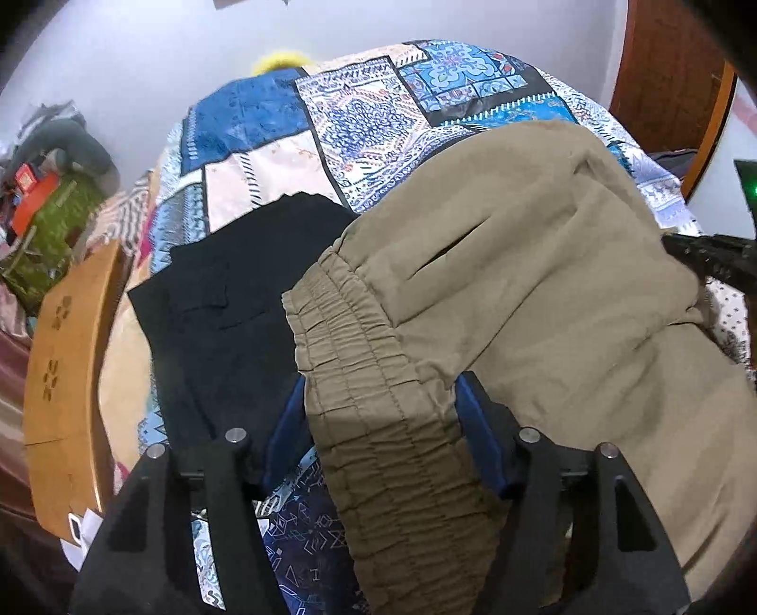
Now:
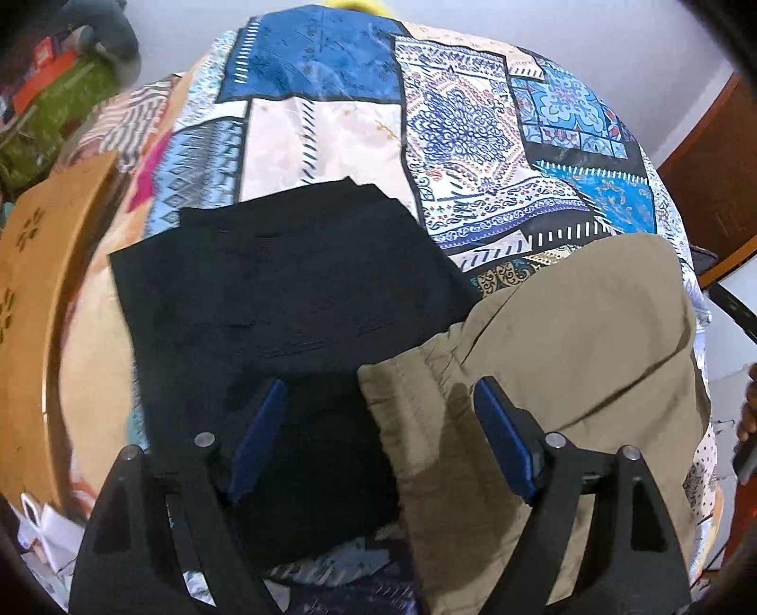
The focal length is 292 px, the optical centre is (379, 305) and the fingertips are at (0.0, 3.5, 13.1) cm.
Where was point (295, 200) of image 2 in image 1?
[248, 219]
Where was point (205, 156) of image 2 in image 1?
[181, 213]
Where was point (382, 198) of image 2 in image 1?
[308, 197]
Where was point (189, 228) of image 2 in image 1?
[179, 259]
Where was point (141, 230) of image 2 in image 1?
[148, 272]
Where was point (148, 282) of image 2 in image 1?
[156, 301]
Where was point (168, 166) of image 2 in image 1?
[157, 227]
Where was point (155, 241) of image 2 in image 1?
[158, 275]
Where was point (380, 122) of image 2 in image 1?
[299, 148]
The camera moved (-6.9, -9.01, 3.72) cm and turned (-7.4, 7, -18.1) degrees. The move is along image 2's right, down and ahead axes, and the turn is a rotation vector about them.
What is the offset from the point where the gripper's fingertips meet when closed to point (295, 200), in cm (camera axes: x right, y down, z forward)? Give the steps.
In image 1: (248, 219)
Lens distortion: too large to triangulate
Estimated depth ≈ 21.8 cm
Right of the camera ≈ -6.8 cm
Down from the camera ≈ -8.5 cm
Offset = (right, down, depth) - fingertips = (-6.8, -8.5, 21.8) - (0.0, 3.5, 13.1) = (-6.8, -12.0, 8.7) cm
Is that point where the fingertips would close? no
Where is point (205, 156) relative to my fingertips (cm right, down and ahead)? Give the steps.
In image 1: (181, 213)
Lens distortion: too large to triangulate
Estimated depth ≈ 19.5 cm
Right of the camera ≈ -15.1 cm
Down from the camera ≈ -12.9 cm
Offset = (right, down, depth) - fingertips = (-15.1, -12.9, 19.5) - (0.0, 3.5, 13.1) = (-15.1, -16.4, 6.4) cm
Is that point where the fingertips would close? no
